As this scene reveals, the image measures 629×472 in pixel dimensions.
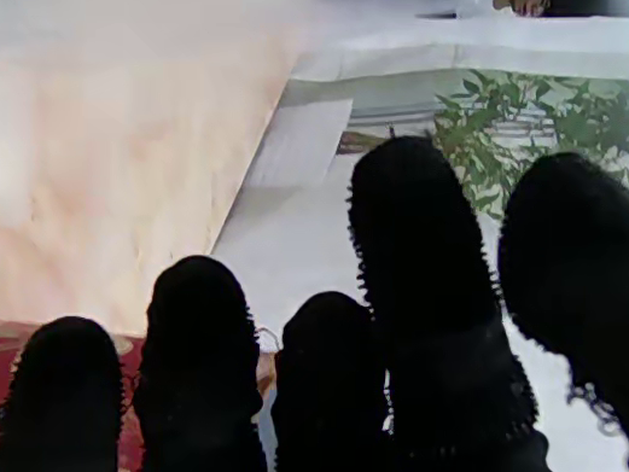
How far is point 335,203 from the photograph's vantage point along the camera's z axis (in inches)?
29.06

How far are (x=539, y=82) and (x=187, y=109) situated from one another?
0.47m

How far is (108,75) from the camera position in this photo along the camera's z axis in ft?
1.60

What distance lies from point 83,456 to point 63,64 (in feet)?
1.22

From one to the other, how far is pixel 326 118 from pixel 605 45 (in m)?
0.37

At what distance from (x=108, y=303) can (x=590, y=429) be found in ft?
1.22

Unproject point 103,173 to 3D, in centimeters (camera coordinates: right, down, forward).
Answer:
(-15.2, -4.4, 48.5)

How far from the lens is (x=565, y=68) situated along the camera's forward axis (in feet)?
2.87

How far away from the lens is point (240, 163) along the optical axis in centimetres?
82.7

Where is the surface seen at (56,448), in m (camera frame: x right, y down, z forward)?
(-0.043, 0.036, 0.108)

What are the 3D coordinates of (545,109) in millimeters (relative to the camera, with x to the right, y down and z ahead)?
(281, -153, 813)

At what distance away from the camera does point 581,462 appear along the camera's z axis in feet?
1.50

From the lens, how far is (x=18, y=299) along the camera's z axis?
38.4cm

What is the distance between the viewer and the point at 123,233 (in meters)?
0.52

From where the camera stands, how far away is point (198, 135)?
0.68 metres

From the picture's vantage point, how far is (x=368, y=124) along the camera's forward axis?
0.86 meters

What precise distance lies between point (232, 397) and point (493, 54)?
0.90 m
